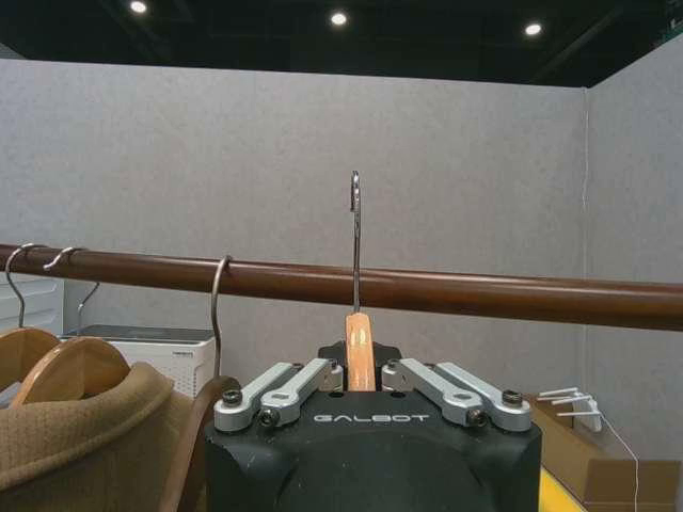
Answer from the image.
Prompt: Can you tell how far the spot at pixel 95,224 is from the camera? Round it.
Response: 1.8 m

Prompt: Can you tell how far the spot at pixel 148,246 is from the camera? Round it.
Response: 1.8 m

Prompt: Can you tell how far the spot at pixel 565,411 is from the camera? Round it.
Response: 1.7 m

Prompt: Can you tell how far the spot at pixel 37,217 is from the camera? Round it.
Response: 1.8 m

Prompt: Can you tell how far the spot at pixel 495,145 is from the camera? Round it.
Response: 1.8 m

Prompt: Can you tell how far the spot at pixel 598,192 is from the camera? Round it.
Response: 1.7 m

